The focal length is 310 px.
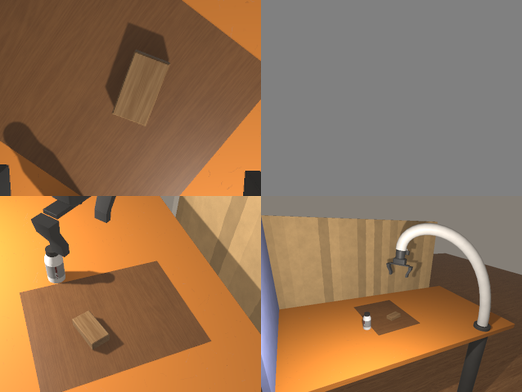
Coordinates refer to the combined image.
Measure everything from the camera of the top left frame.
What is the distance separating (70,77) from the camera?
1.251 ft

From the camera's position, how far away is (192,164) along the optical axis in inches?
15.36

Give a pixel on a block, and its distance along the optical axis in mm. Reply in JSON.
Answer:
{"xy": [140, 88], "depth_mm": 353}

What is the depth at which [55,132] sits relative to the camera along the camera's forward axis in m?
0.399

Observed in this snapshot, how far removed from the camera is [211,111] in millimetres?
373

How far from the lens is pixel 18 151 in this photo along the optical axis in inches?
16.12

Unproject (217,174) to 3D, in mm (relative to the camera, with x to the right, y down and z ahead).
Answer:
(110, 96, 390)

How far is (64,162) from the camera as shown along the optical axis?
1.334ft

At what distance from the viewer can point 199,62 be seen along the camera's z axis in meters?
0.362

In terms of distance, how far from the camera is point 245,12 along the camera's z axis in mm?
344
